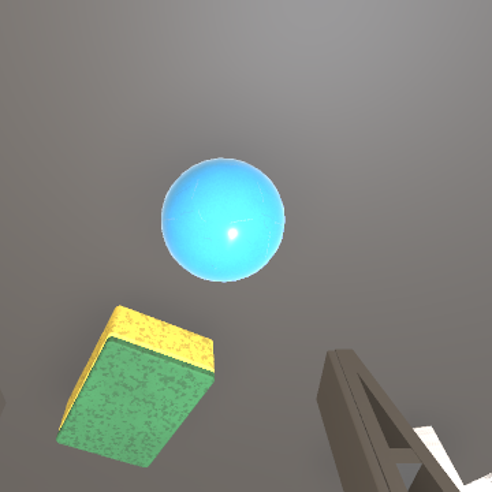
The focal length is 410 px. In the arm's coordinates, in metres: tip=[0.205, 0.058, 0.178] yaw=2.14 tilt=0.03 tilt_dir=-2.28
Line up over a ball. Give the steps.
Ball: at (223, 219)
Going straight down, the gripper lands at: (174, 213)
Offset right in the image ≈ 0.020 m
Offset up in the image ≈ 0.001 m
Image right, in the arm's axes = (cos(yaw), sin(yaw)) = (cos(2.14), sin(2.14)) = (-0.539, 0.842)
Image up, in the arm's axes = (-sin(yaw), cos(yaw)) = (-0.842, -0.539)
Move = offset right × image right + offset up × image up = 0.020 × (-0.539, 0.842) + 0.001 × (-0.842, -0.539) = (-0.012, 0.016) m
New position = tip + move = (0.205, 0.058) + (-0.012, 0.016) = (0.193, 0.074) m
Length of the move = √((-0.012)² + 0.016²) = 0.02000 m
Lined up to begin with (within 0.02 m)? 0.02000 ≥ 0.02, so no
